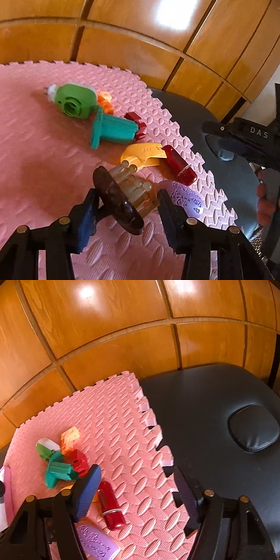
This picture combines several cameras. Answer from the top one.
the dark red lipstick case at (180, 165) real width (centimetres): 2.8
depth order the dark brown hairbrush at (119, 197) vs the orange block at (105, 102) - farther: orange block
